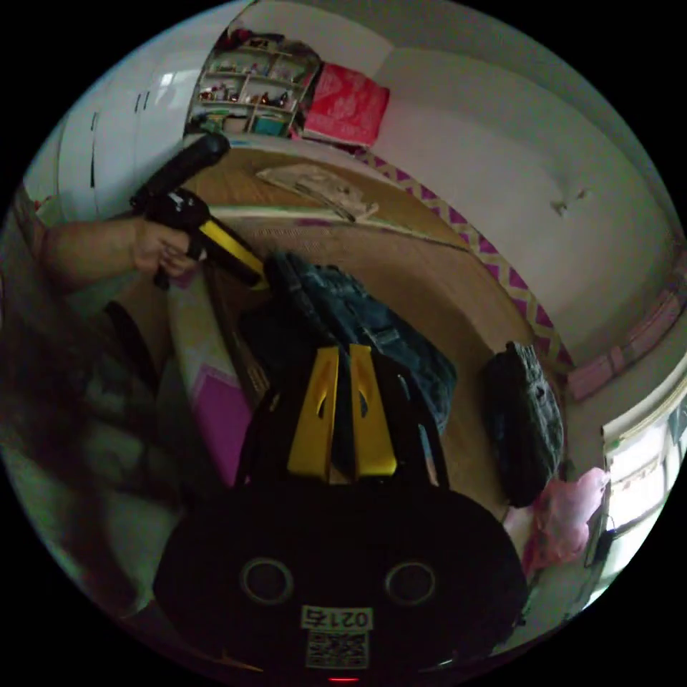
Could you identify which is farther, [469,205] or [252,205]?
[469,205]

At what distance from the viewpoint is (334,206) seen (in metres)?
0.747

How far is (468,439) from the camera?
479mm

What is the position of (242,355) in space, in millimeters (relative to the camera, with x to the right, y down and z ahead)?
(-181, 11, 337)

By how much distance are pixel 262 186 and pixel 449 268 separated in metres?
1.058

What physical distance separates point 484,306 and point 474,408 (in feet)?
2.622

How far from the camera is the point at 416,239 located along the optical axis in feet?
3.359

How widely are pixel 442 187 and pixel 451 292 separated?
6.307ft

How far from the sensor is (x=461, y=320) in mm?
776

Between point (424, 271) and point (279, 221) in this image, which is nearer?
point (279, 221)

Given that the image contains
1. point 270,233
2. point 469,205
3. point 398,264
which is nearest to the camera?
point 270,233

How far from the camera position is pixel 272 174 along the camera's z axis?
711mm

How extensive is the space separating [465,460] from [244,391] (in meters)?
0.558

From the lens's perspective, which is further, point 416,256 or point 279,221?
point 416,256

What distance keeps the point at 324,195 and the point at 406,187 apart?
6.834ft

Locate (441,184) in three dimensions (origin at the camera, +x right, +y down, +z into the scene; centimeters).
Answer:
(113.7, -191.0, 172.9)

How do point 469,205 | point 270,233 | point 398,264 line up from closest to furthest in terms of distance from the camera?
point 270,233 → point 398,264 → point 469,205

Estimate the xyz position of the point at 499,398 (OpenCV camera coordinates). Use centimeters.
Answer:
(49.3, 15.6, 52.2)

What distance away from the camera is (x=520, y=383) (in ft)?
1.539

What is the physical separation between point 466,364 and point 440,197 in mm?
2283

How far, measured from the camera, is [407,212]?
128.9 centimetres

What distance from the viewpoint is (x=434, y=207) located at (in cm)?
192.8

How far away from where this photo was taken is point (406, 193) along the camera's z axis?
71.97 inches
